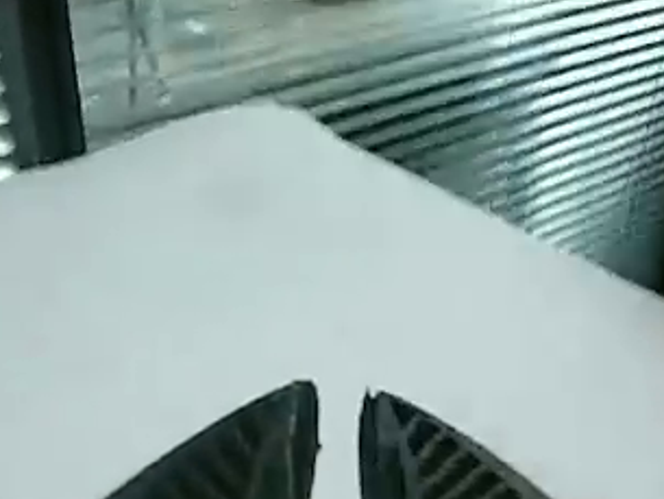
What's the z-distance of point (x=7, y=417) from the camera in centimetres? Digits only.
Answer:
49.4
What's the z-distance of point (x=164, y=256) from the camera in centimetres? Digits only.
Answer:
63.4
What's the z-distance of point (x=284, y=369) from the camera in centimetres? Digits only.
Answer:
53.0
